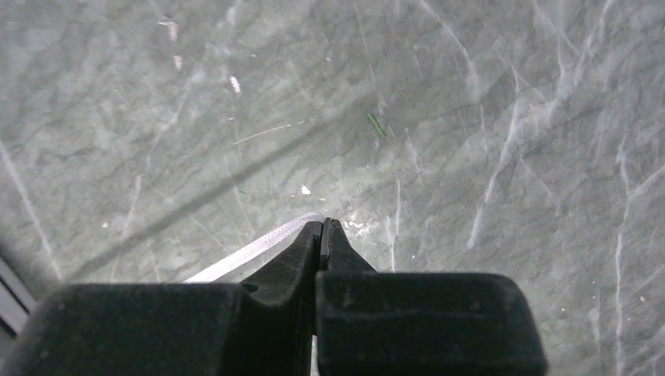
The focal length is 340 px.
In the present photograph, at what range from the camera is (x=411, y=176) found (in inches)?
7.19

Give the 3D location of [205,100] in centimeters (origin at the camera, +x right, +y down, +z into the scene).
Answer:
(-7.1, -4.6, 18.0)

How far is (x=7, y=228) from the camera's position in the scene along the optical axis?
8.80 inches

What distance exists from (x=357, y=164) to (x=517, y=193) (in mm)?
86

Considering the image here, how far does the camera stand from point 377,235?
19.7 centimetres

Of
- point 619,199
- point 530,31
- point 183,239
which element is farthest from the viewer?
point 183,239

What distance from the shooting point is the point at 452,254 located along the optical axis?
19.6cm

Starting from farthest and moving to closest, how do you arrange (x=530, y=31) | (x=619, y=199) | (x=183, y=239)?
(x=183, y=239) → (x=619, y=199) → (x=530, y=31)

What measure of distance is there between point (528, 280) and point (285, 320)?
19.2cm

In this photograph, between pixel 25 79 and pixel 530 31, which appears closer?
pixel 530 31

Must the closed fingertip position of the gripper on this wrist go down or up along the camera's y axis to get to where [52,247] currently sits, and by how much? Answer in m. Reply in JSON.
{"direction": "down", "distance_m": 0.022}

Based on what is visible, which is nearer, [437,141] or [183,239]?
[437,141]

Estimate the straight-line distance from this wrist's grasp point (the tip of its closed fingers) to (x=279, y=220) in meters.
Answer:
0.058

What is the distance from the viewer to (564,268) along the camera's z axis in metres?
0.192

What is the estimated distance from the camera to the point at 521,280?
0.197 m

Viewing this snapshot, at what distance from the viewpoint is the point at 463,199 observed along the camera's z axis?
7.23 inches

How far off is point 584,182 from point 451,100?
0.083 metres

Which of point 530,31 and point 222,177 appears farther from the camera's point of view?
point 222,177

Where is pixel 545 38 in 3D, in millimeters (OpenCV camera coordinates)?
(94, -67, 153)

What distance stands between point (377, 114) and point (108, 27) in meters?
0.144

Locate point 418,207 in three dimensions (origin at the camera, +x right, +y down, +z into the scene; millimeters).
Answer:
(44, 12, 188)

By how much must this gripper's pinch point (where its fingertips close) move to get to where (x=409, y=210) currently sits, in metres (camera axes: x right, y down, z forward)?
(0.045, -0.005, 0.040)

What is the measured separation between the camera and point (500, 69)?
0.524 ft

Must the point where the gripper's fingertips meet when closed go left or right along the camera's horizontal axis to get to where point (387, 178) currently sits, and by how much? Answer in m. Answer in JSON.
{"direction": "right", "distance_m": 0.032}

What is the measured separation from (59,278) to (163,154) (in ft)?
0.433

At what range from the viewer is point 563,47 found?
0.154 meters

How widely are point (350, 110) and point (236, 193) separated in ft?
0.268
